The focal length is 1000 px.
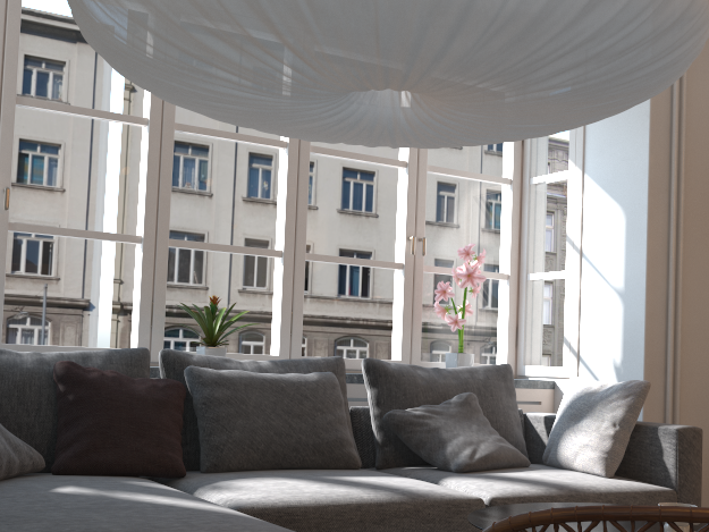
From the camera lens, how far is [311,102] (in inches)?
93.0

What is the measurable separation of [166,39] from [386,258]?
5237cm

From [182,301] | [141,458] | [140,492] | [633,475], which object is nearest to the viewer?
[140,492]

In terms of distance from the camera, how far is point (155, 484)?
327 cm

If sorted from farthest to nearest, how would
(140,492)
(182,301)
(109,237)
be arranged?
(182,301) > (109,237) > (140,492)

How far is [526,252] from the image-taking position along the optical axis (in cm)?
550

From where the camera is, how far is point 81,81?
57258 millimetres

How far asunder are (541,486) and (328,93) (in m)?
2.02

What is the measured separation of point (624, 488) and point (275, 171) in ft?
170

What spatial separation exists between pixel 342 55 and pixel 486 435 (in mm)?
2522

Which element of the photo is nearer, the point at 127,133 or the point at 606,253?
the point at 606,253

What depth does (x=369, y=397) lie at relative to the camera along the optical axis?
433 cm

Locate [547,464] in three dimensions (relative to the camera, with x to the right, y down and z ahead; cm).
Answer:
(85, 88, 437)

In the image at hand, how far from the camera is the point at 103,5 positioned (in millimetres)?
2076

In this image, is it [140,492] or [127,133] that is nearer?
[140,492]

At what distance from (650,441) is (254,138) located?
227 cm

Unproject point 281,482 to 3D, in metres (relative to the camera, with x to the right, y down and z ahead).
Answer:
(-0.25, 0.74, 3.40)

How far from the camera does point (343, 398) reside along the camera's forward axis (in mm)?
4081

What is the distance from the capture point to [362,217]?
54.7 meters

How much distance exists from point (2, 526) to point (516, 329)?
11.9 ft

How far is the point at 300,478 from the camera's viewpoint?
11.6 ft

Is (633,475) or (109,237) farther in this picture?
(109,237)

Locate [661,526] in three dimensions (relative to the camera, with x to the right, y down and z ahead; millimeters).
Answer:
(305, 259, 977)
